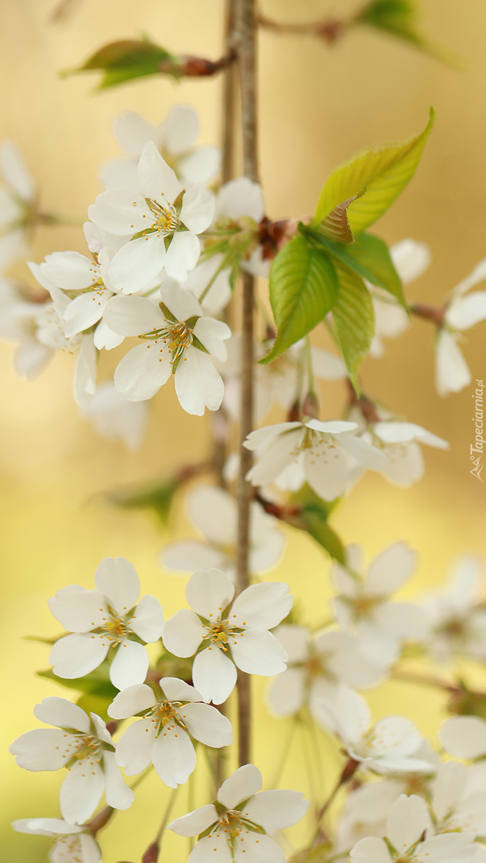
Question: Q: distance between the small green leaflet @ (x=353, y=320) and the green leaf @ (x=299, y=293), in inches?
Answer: 0.7 in

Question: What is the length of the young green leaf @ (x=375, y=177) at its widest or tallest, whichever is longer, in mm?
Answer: 36 mm

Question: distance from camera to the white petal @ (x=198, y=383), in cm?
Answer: 20.4 cm

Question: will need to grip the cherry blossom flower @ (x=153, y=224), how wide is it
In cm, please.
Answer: 2.8 cm

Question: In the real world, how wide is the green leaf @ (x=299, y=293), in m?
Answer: 0.014 m

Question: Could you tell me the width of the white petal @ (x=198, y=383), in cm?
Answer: 1.0 cm

